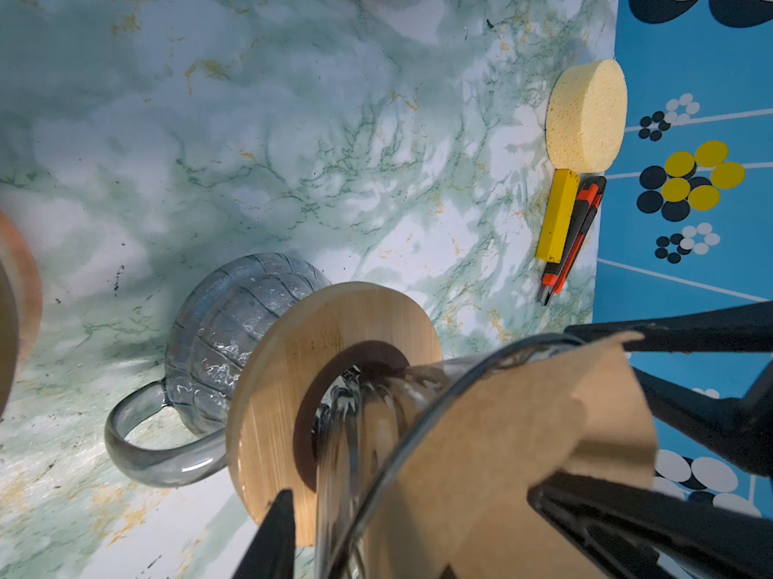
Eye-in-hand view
Would it be correct to say the orange-black knife at [576, 237] sits farther from the lens than the flat wooden collar at [281, 389]?
yes
To reach the flat wooden collar at [281, 389] starting at the orange-black knife at [576, 237], which would be the wrong way to move in the image, right or left?
right
Taking error as where the robot ended minus where it should be, in image x increasing rightward: if it should be at the flat wooden collar at [281, 389] but ended at the orange-black knife at [576, 237], is the error negative or positive?
positive
Using the usual image convention with the origin at the top-left corner, which has a greater row index: the orange-black knife at [576, 237] or the flat wooden collar at [281, 389]?
the flat wooden collar
